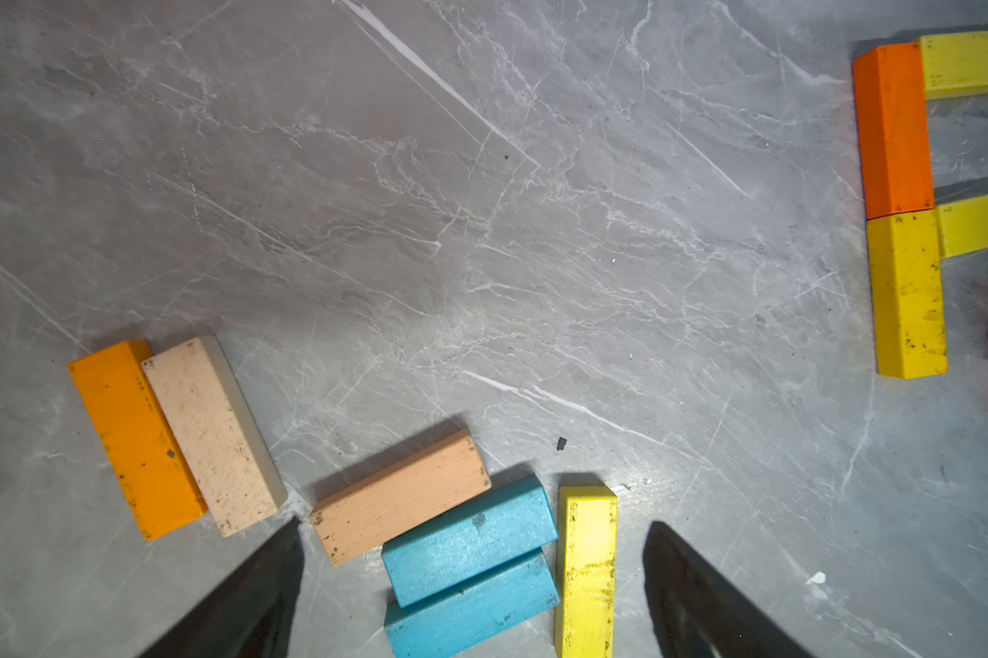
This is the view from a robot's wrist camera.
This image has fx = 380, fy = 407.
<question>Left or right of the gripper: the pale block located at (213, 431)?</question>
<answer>left</answer>
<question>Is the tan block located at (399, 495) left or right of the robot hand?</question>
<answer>left</answer>
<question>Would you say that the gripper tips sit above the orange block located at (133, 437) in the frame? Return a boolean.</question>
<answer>False</answer>
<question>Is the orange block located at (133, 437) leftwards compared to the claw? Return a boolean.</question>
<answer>True</answer>
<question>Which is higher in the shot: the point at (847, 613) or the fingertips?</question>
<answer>The fingertips</answer>
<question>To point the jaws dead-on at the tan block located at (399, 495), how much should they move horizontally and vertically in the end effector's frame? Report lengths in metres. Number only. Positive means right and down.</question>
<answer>-0.039, 0.068</answer>
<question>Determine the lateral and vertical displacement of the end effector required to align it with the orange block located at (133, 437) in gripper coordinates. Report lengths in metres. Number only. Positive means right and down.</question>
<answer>-0.162, 0.034</answer>
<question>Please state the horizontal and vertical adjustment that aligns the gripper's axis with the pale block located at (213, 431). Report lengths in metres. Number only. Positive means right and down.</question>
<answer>-0.127, 0.034</answer>
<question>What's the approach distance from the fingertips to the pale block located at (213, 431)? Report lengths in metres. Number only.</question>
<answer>0.079</answer>
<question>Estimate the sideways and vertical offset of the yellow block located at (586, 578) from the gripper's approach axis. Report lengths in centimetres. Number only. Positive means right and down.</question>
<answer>5.9, 11.6</answer>
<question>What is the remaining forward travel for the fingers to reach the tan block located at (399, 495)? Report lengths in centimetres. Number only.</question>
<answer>7.3</answer>
